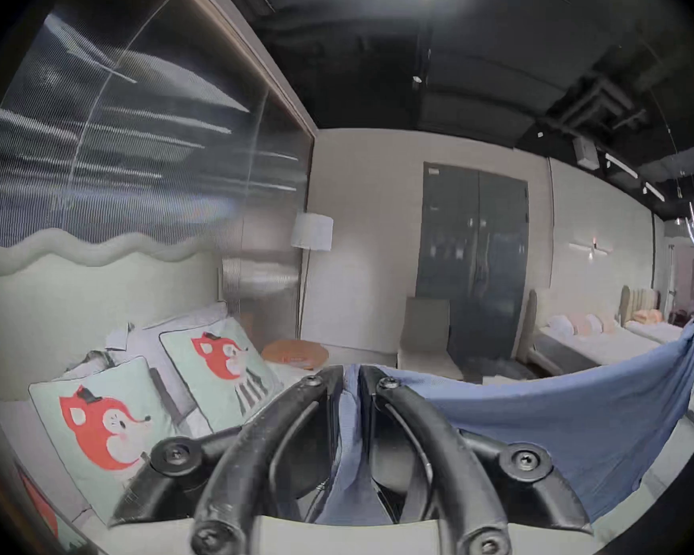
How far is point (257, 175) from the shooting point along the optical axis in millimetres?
1593

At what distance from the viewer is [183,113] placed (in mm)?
758

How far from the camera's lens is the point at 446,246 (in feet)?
8.000

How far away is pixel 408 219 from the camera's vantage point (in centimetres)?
247.9

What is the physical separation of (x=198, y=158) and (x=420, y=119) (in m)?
2.382

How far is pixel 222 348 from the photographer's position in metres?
0.753

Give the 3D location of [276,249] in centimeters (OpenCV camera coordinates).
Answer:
(-67.1, -26.6, 207.4)

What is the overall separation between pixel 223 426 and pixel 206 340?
31.5 cm

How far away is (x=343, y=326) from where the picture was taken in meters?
2.644

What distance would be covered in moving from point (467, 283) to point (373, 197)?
59.58 inches

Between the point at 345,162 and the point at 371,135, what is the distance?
49.5 centimetres

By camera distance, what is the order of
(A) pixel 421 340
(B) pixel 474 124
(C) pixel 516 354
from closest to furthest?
1. (A) pixel 421 340
2. (B) pixel 474 124
3. (C) pixel 516 354

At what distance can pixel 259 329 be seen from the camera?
1.864 m

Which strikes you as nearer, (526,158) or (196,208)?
(196,208)

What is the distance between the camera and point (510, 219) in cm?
226.8

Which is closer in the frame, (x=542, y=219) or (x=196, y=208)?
(x=196, y=208)

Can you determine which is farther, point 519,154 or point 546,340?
point 519,154

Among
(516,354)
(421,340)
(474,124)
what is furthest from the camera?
(516,354)

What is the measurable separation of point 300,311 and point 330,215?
3.935 ft

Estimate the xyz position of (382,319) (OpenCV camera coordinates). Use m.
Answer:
(0.414, 0.490, 2.592)

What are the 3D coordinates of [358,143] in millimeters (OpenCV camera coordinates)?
(130, -1662, 2495)

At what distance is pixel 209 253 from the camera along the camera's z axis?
44.27 inches

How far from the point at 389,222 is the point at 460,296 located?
3.995 ft
